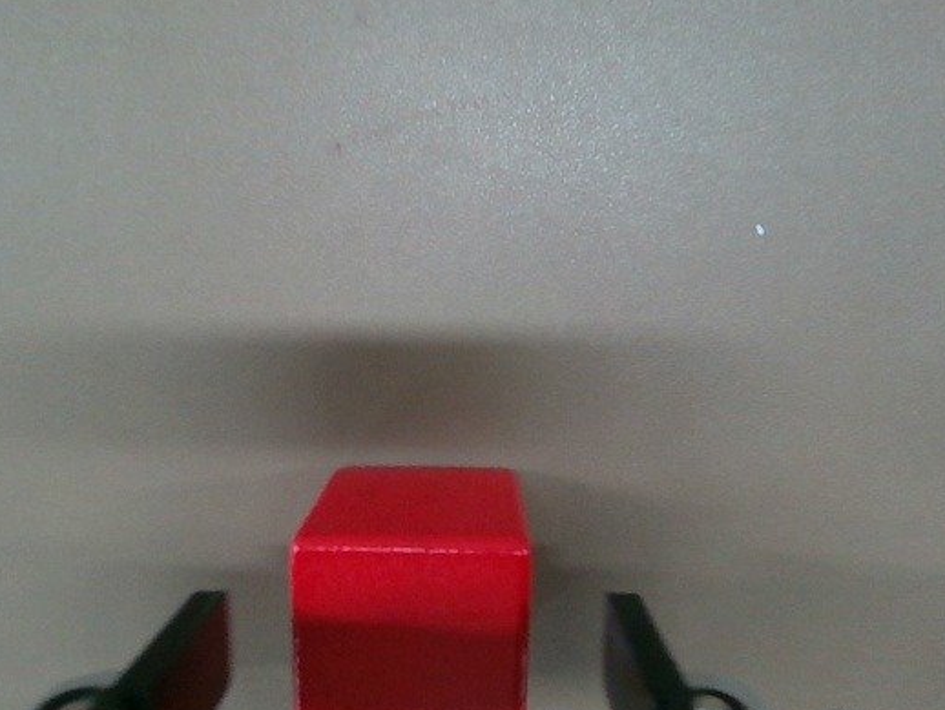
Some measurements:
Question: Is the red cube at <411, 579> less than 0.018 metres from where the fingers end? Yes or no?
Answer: no

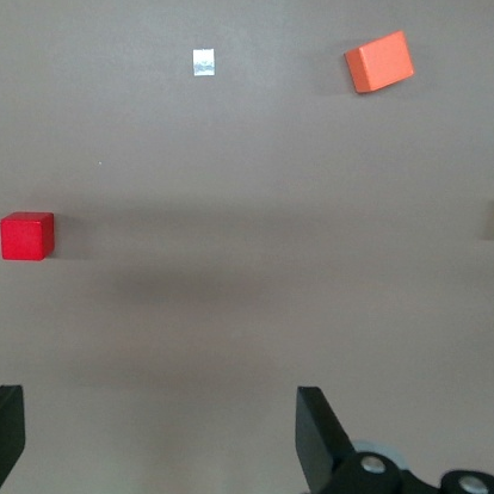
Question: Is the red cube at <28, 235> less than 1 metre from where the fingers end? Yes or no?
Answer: yes

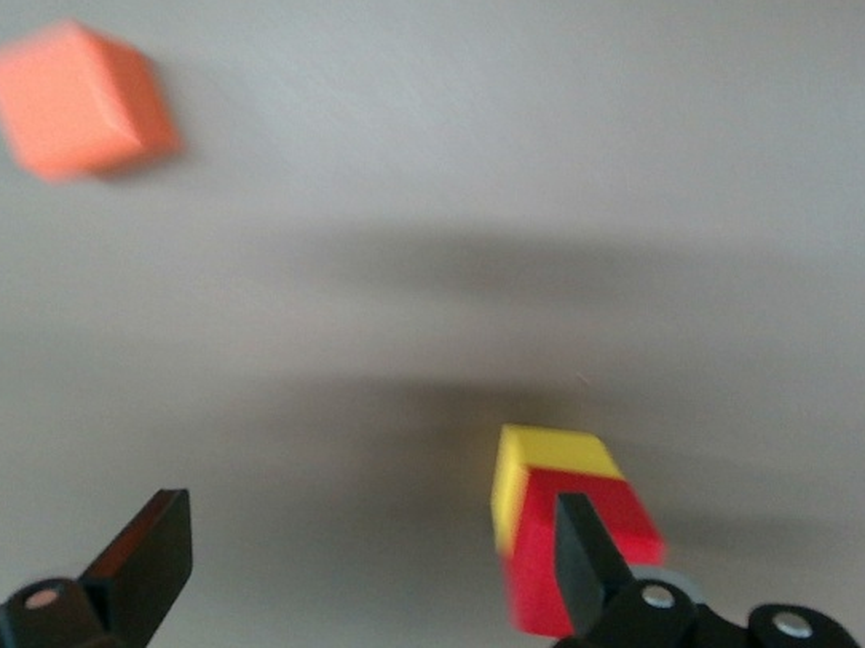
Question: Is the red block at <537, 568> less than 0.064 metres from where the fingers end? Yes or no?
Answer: no

